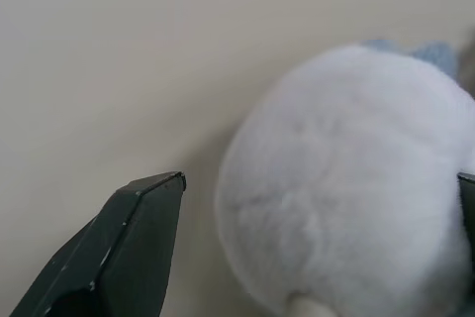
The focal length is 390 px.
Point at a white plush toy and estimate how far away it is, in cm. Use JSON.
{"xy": [355, 210], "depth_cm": 7.9}
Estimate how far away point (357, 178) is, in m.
0.081
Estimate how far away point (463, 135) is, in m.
0.096
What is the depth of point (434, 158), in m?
0.087
